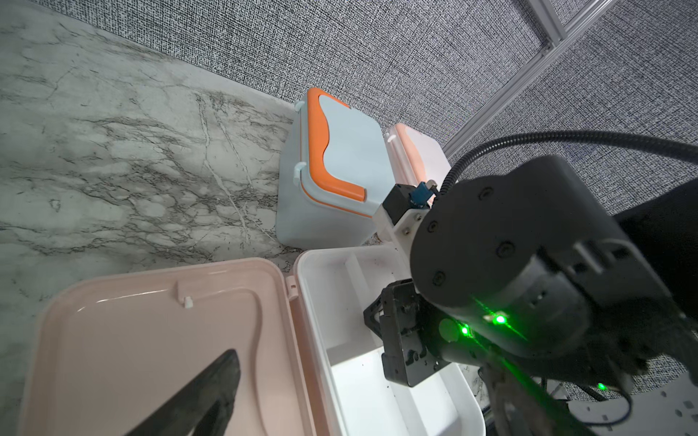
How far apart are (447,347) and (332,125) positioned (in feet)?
1.020

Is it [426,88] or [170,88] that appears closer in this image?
[170,88]

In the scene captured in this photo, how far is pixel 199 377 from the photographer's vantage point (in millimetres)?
77

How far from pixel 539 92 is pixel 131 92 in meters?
0.999

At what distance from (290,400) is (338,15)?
0.653 metres

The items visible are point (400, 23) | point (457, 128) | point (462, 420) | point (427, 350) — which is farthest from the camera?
point (457, 128)

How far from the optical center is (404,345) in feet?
0.544

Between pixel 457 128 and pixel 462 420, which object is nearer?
pixel 462 420

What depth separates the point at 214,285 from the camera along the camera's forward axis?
227 millimetres

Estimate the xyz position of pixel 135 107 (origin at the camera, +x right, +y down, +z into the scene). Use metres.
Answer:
(-0.325, -0.157, 0.383)

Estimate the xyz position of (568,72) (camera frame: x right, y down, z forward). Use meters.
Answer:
(0.622, -0.386, 0.679)

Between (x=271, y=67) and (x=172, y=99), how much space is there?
0.808 feet

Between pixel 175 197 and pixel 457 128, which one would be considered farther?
pixel 457 128

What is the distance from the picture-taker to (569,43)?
0.671 metres

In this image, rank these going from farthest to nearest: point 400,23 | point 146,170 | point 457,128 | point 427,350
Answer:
point 457,128, point 400,23, point 146,170, point 427,350

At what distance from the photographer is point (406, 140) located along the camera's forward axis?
0.496m

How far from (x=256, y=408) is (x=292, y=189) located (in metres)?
0.237

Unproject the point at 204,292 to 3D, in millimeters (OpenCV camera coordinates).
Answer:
(-129, 63, 221)

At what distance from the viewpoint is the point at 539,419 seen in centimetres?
6.2

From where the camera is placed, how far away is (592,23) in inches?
25.14

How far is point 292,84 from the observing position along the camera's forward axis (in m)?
0.629

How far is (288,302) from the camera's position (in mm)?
227

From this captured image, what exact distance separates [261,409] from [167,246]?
0.226 metres
